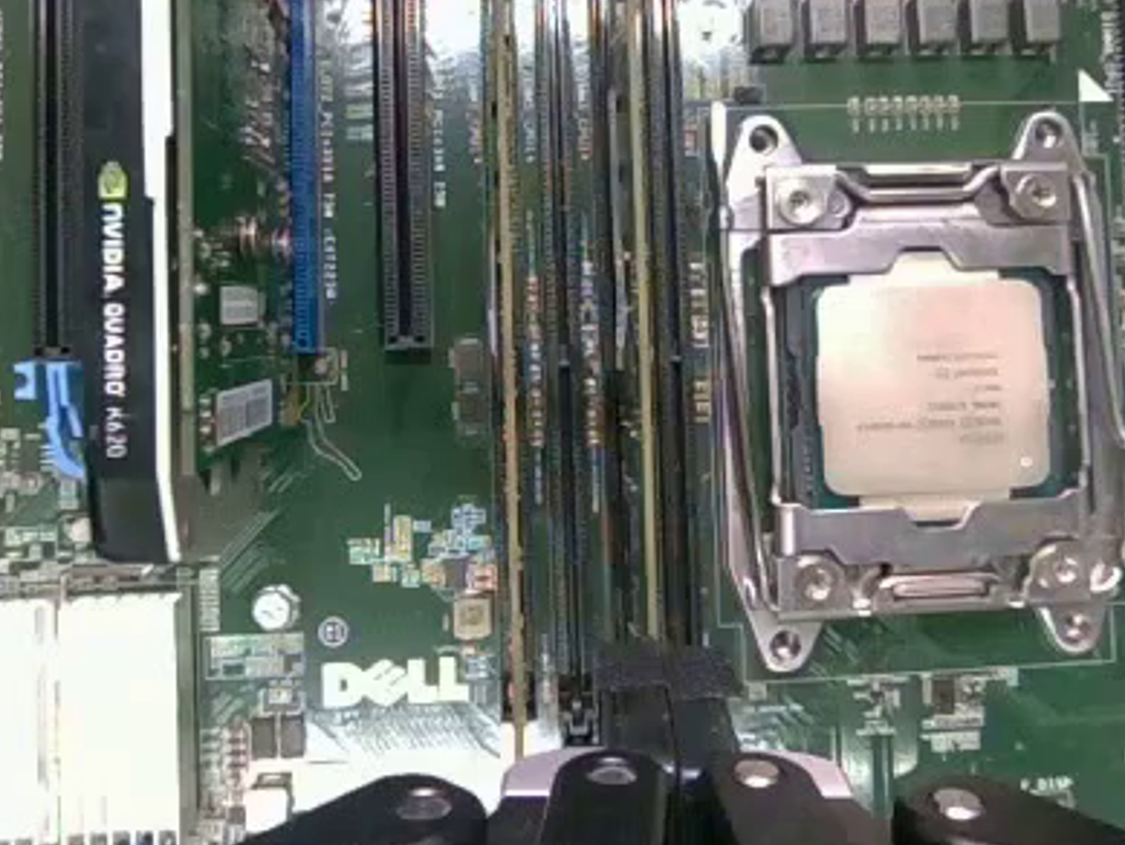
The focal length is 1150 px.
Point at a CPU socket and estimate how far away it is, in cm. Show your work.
Pixel: (918, 392)
Endpoints: (717, 390), (1118, 373)
Span in the image = √((1118 − 717)² + (390 − 373)²) = 401 px
Physical span ≈ 7.6 cm
Depth = focal length × physical span ÷ span in the image = 1150 × 7.6 ÷ 401 = 21.8 cm
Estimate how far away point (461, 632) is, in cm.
20.9
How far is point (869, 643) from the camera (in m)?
0.213
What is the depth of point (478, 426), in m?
0.212
